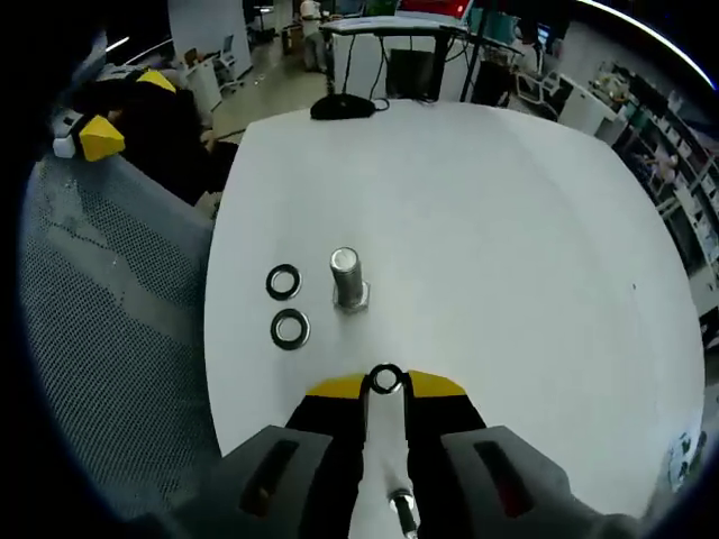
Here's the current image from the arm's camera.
What's the distance to the spot at pixel (551, 319) from the camera position? 8.1 in
Can you tell how far the white table @ (482, 224) is from the camera? 10.1 in
From where the camera sits, does the threaded stud @ (347, 279) lie nearer than the black computer mouse @ (343, 107)? Write 1 for yes and 0 for no. 1
Depth of the dark washer @ (284, 281) from the viewer? 8.6 in
Could you estimate how far the lighter steel washer @ (291, 329) is from the camera? 7.8 in
Work out how much farther the spot at pixel (464, 167) lies from the camera than the small washer @ (385, 380) does. 4.9 in
